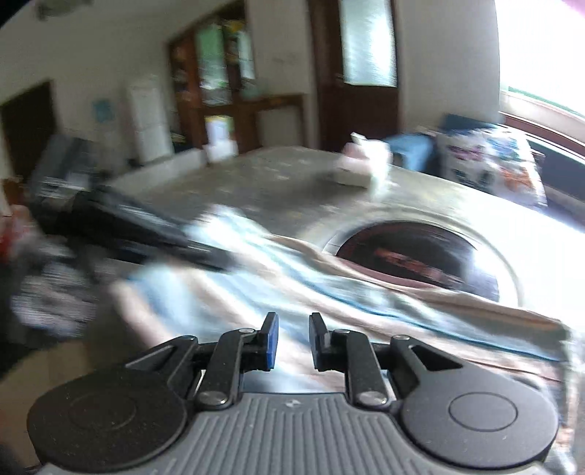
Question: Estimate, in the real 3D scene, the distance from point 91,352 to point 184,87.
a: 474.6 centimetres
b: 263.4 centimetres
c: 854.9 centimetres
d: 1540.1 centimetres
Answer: a

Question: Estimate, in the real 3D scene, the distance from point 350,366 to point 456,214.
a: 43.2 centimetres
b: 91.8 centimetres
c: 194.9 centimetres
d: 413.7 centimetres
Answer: a

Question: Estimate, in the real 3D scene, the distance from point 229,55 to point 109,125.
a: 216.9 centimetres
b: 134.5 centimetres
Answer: a

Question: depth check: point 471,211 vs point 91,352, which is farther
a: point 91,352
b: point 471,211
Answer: b

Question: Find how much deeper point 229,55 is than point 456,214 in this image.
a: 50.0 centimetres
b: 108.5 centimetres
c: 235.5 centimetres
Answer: c

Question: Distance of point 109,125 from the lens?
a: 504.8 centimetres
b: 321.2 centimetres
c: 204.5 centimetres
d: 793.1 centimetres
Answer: b

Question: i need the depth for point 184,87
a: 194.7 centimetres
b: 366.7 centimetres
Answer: b

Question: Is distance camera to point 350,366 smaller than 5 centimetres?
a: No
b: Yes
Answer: a

